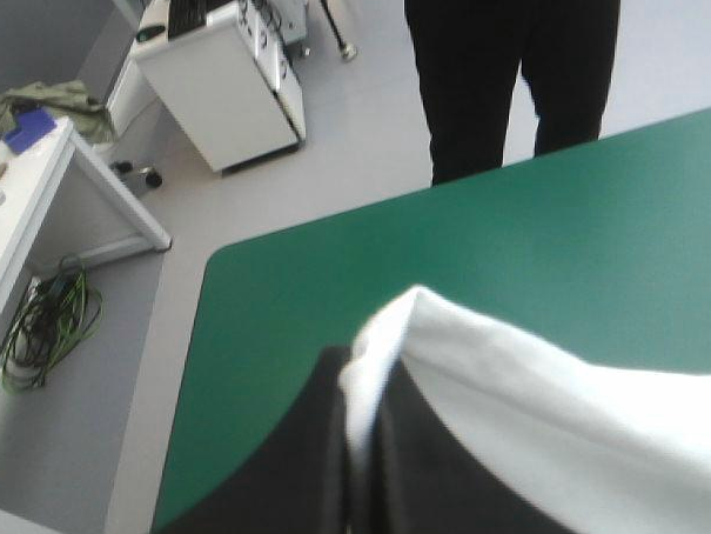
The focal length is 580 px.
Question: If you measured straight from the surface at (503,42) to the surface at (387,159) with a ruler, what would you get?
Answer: Estimated: 124.3 cm.

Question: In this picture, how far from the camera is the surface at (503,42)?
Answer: Its depth is about 94.6 cm.

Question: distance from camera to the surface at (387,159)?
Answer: 218.2 cm or so.

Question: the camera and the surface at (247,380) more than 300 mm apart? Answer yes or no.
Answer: yes

